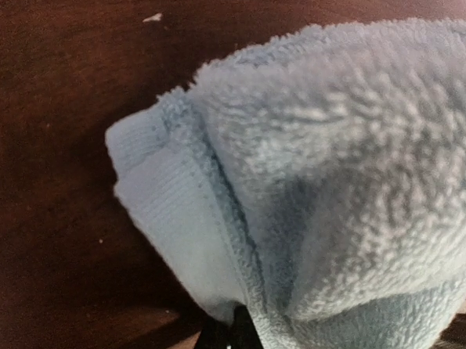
Q: vertical offset of the light blue towel at pixel x=296, y=184 from the tool axis in the gripper's own frame?
A: 6.3 cm up
Q: What lateral offset do the fingertips have to make up to be aligned with the light blue towel at pixel x=296, y=184?
A: 1.4 cm right
Q: What distance separates the light blue towel at pixel x=296, y=184 from the camera?
A: 5.5 cm
